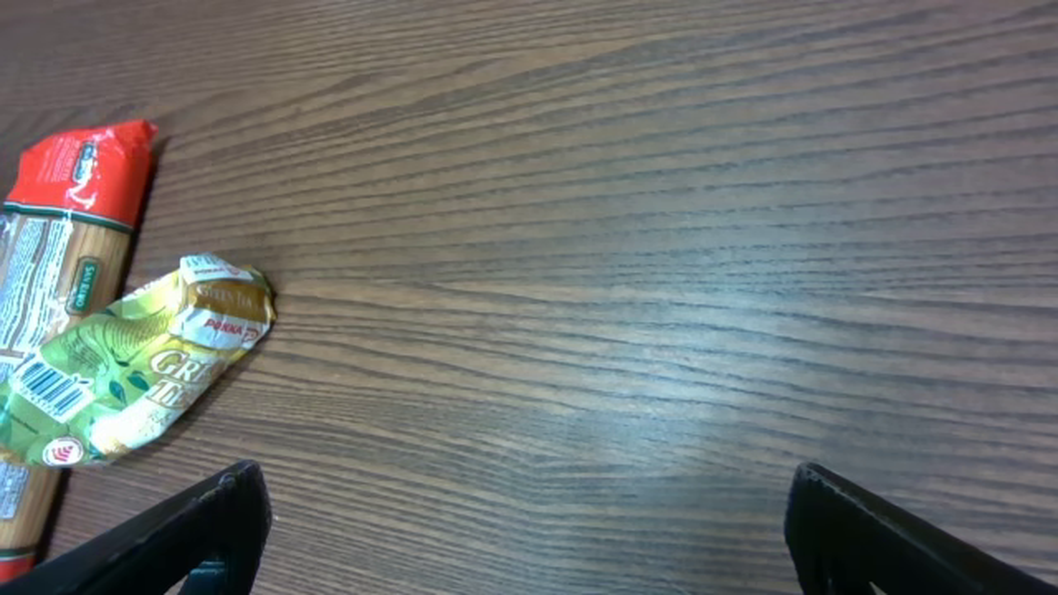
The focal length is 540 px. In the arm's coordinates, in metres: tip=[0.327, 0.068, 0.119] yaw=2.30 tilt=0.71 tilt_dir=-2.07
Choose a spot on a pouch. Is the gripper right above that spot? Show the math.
Pouch: pixel (134, 364)
Where the gripper would land: (614, 452)
Error right in the picture: about -0.222 m
Error up in the picture: about 0.036 m
Picture right, in the arm's axes = (cos(yaw), sin(yaw)) = (cos(2.30), sin(2.30)) = (-0.666, 0.746)
Picture up, in the arm's axes = (-sin(yaw), cos(yaw)) = (-0.746, -0.666)
Move = error right * picture right + error up * picture up = -0.222 * (-0.666, 0.746) + 0.036 * (-0.746, -0.666) = (0.121, -0.190) m
Target = tip + move = (0.327, 0.068) + (0.121, -0.190) = (0.448, -0.122) m
Distance to move = sqrt(0.121^2 + (-0.190)^2) = 0.225 m
Lined up (within 0.02 m)? 0.225 >= 0.02, so no
